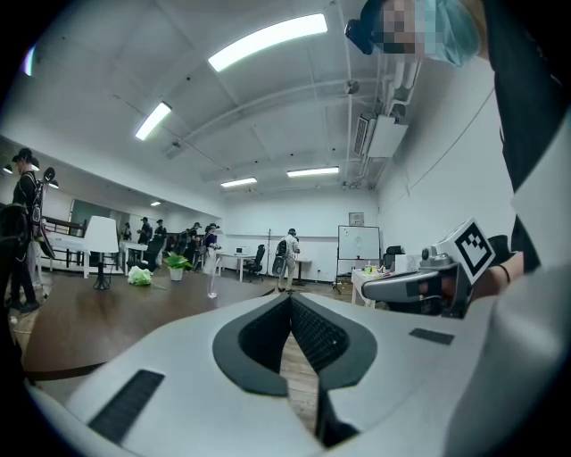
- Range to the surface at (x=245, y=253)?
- Estimated at 4.51 m.
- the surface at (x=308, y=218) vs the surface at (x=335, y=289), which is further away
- The farther one is the surface at (x=308, y=218).
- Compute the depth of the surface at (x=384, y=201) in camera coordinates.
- About 3.11 m.
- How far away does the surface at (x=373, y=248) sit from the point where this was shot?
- 3.29 m.
